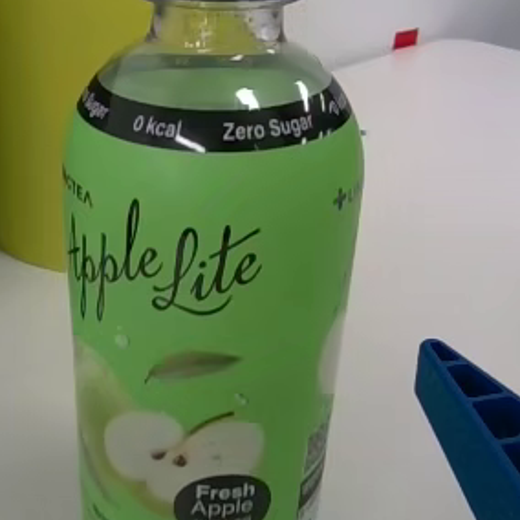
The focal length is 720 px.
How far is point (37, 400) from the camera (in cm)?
29.7
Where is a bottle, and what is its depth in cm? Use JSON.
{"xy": [211, 202], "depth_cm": 12.5}
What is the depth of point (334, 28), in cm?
69.7
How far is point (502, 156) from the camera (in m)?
0.521
